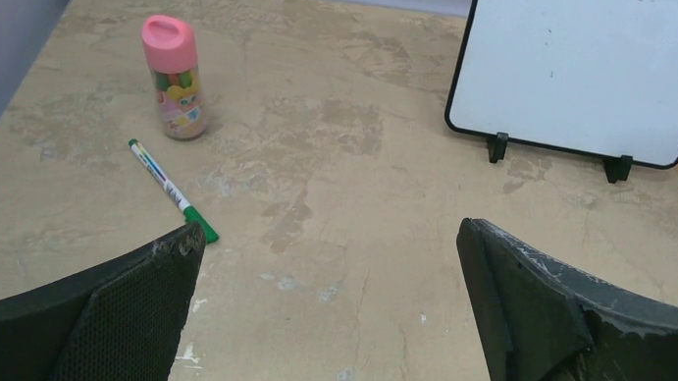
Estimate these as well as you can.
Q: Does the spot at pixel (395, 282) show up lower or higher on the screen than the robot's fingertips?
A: Lower
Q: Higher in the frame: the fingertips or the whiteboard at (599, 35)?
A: The whiteboard at (599, 35)
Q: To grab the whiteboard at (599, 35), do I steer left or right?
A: Right
